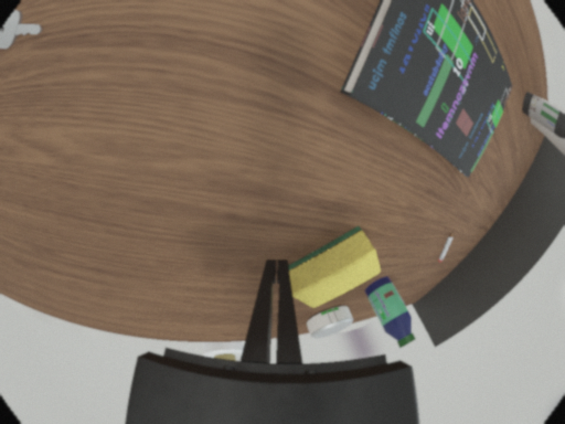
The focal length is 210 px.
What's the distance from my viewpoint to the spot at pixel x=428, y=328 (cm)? 55.4 cm
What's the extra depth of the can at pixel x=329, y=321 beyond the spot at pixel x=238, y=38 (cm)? 23.8 cm
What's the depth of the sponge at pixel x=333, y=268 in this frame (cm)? 18.2 cm
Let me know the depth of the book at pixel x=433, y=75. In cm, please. 9.5 cm
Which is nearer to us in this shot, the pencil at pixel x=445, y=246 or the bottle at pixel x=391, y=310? the bottle
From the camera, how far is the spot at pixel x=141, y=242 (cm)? 14.3 cm
